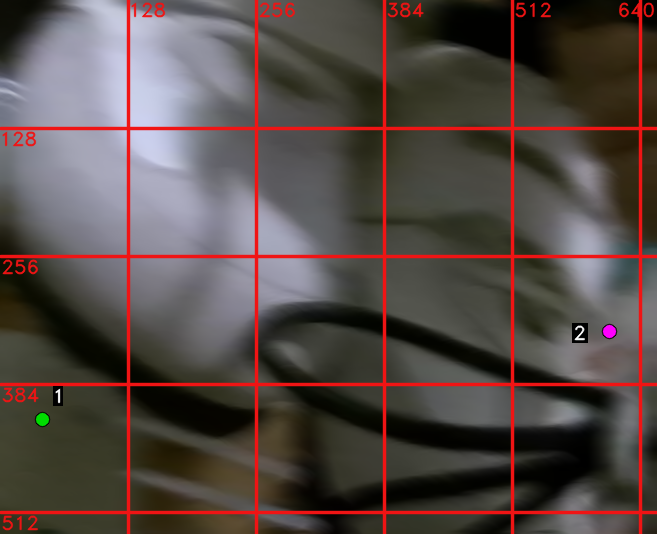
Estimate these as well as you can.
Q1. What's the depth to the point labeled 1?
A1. 24.6 cm.

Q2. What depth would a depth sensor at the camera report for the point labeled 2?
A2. 132.4 cm.

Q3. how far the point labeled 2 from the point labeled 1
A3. 126.6 cm.

